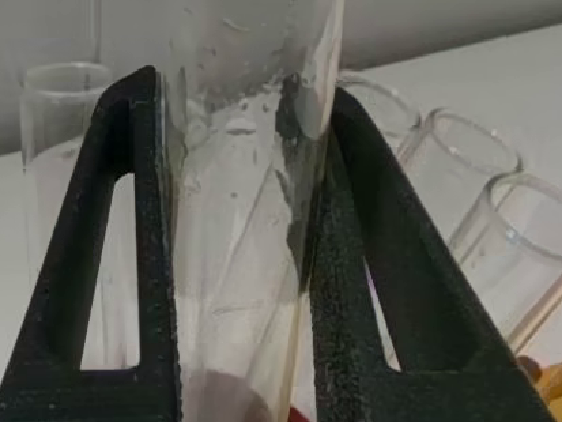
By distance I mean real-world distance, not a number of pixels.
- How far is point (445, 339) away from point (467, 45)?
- Approx. 359 mm.
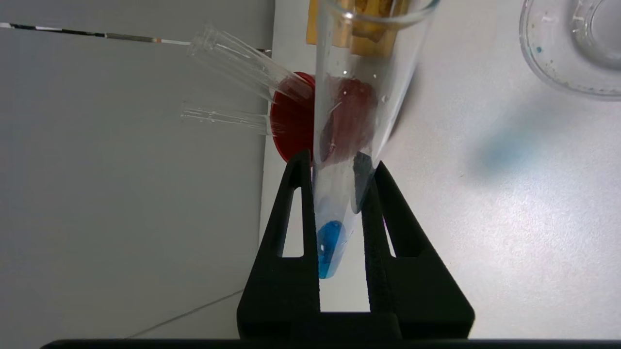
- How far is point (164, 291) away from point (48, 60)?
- Approx. 341 mm.
